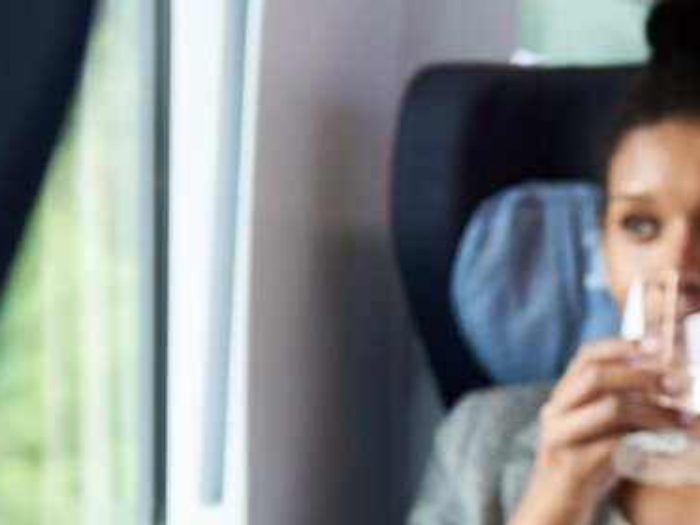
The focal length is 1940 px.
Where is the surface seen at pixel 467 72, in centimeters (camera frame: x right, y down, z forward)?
(14, -23, 239)

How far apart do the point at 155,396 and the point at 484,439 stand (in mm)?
391

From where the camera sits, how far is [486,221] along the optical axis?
2.30m

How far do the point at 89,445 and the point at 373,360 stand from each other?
524 millimetres

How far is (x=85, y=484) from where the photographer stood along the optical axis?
2.21 metres

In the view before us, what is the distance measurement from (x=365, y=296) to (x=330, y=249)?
118mm

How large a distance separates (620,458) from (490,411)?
0.83ft

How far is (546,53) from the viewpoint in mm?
3123

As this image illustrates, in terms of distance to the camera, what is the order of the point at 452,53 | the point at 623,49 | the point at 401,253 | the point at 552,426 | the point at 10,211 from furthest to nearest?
1. the point at 623,49
2. the point at 452,53
3. the point at 401,253
4. the point at 552,426
5. the point at 10,211

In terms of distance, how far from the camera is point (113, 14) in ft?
7.37

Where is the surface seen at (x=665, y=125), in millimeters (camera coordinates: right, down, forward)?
(352, -153, 2165)

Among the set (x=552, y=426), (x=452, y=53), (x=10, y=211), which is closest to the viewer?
(x=10, y=211)

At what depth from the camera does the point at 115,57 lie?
2.25 m

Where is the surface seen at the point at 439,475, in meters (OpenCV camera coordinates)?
(0.10, 0.25, 2.25)

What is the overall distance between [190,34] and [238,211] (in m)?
0.21

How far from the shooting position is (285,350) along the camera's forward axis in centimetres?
238

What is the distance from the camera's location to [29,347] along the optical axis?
2.15m

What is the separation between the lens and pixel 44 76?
1.12 feet

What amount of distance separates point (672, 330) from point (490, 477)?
1.13ft

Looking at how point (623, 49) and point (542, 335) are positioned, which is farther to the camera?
point (623, 49)

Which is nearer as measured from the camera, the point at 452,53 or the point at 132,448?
the point at 132,448

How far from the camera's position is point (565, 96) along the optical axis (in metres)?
2.38

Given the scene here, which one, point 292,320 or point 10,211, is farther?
point 292,320
